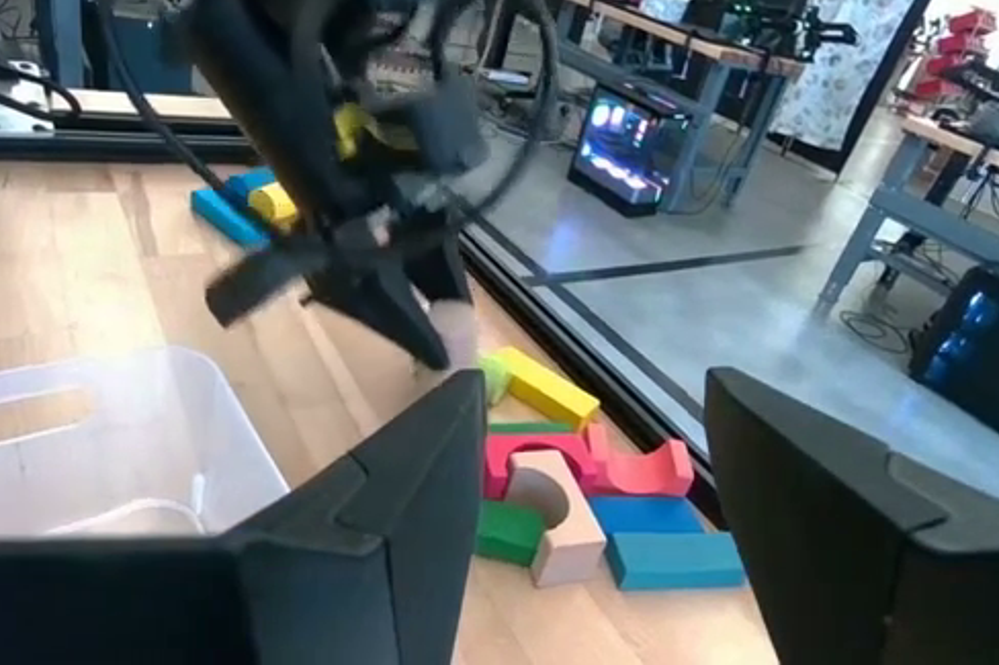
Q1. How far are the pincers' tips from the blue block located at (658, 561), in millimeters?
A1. 260 millimeters

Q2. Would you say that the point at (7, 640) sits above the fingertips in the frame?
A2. no

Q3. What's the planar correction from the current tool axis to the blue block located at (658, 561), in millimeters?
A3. right: 56 millimeters, then down: 187 millimeters

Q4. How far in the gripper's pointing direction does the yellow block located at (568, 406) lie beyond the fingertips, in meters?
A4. 0.280 meters

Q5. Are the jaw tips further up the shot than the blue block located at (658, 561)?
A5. yes

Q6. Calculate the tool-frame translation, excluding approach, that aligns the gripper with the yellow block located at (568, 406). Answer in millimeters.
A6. right: 16 millimeters, then down: 159 millimeters

